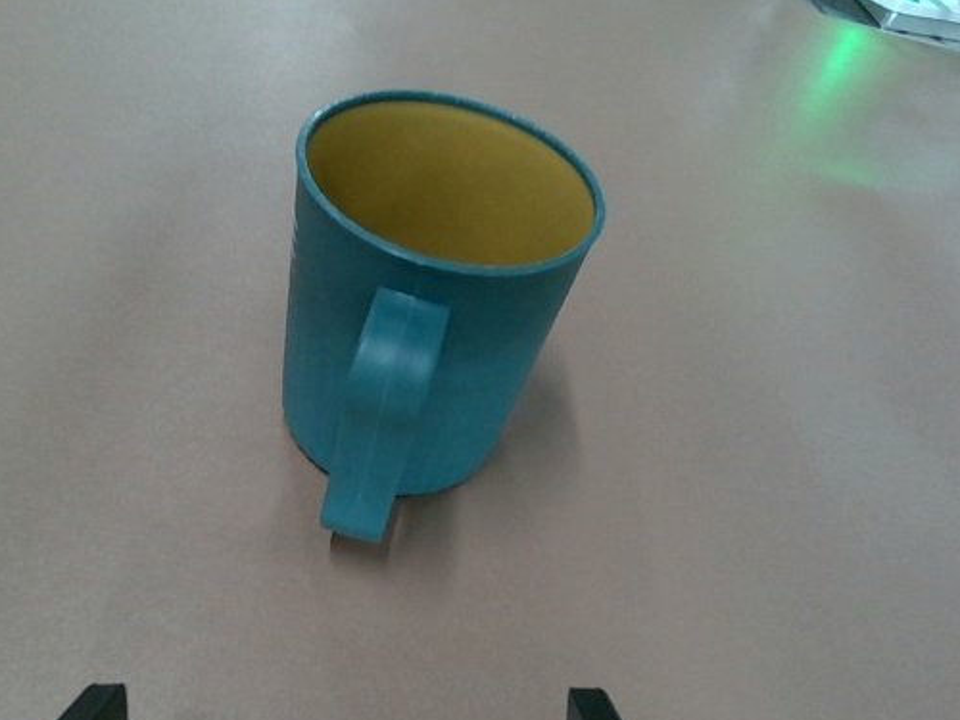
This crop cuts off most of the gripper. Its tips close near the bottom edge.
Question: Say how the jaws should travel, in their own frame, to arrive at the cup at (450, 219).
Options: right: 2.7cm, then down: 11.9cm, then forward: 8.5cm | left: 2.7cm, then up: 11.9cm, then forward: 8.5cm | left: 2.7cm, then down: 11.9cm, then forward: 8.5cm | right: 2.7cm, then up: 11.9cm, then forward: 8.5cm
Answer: right: 2.7cm, then up: 11.9cm, then forward: 8.5cm

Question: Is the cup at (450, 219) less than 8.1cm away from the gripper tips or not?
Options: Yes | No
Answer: No

